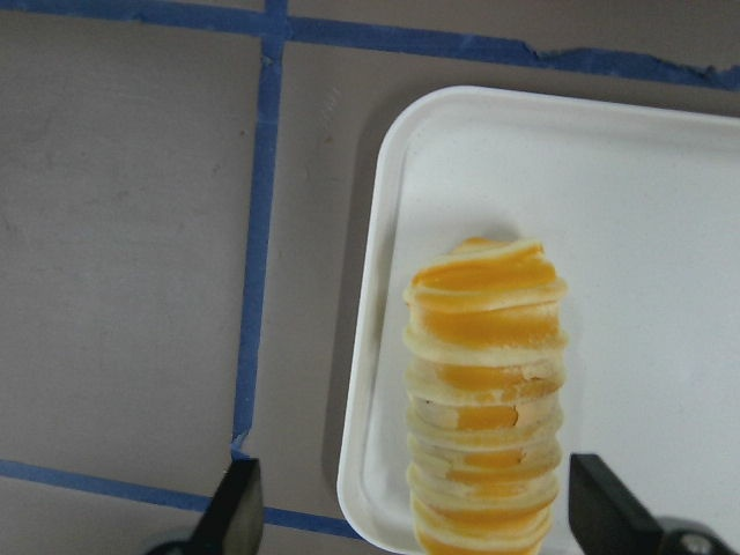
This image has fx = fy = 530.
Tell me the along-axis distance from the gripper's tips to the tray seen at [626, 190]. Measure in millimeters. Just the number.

73

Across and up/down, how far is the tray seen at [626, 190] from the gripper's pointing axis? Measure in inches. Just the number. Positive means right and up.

(3.7, 3.5)

